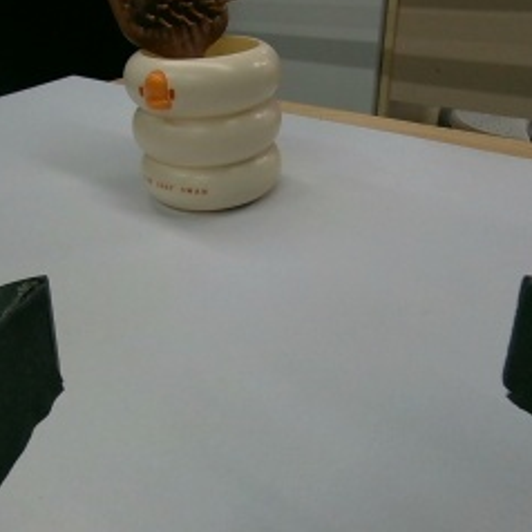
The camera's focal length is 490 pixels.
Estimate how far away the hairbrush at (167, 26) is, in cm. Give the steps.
Real size ≈ 6.7 cm
Opposite edges: (121, 26), (224, 26)
Size in pixels = 224 - 121 = 103 px
Depth = focal length · real size / size in pixels = 490 · 6.7 / 103 = 31.9 cm
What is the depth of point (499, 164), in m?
0.38
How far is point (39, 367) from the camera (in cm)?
8.3
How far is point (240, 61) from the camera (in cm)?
28.6
